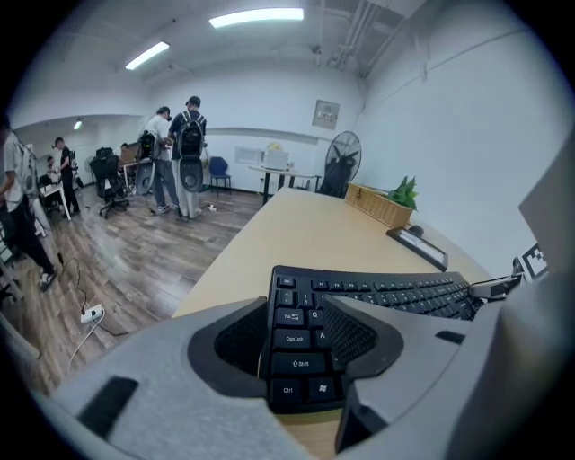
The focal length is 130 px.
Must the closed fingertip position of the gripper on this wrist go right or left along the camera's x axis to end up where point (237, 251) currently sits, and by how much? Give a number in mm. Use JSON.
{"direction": "left", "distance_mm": 95}

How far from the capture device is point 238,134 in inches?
94.15

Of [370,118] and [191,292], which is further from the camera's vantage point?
[370,118]

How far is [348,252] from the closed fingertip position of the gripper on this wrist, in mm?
176

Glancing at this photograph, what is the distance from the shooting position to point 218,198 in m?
2.503

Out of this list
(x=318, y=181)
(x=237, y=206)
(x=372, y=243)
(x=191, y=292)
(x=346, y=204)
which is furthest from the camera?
(x=318, y=181)

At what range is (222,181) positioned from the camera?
2891mm

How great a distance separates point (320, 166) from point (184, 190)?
238.4cm

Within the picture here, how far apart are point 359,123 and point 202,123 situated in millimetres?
2575

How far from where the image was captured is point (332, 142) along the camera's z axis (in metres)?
1.702

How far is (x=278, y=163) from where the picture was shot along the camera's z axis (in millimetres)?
1614

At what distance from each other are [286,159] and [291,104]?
4.962 feet

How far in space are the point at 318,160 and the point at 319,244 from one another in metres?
2.710

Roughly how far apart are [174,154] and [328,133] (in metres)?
2.511

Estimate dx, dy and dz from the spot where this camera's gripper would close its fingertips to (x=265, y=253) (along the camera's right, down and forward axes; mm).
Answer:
(-50, -15, 104)

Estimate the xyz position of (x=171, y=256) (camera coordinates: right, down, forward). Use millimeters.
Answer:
(-1121, 244, 1006)

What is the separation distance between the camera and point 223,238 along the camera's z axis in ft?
4.614

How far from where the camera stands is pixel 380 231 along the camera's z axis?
1.263 feet

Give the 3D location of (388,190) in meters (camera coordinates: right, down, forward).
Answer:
(1.002, -0.419, 1.207)

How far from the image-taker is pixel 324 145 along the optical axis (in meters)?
2.362

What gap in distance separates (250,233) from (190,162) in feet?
5.693

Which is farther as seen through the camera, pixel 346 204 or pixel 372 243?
pixel 346 204

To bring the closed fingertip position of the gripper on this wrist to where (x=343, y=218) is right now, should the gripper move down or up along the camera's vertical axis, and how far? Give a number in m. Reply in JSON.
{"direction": "up", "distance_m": 0.091}

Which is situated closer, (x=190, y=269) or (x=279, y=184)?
(x=190, y=269)

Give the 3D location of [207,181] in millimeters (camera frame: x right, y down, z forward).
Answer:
(-1990, -1160, 2785)

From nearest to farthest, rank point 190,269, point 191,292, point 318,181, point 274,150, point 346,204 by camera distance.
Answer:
point 191,292 < point 346,204 < point 190,269 < point 274,150 < point 318,181

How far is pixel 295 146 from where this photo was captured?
246.5cm
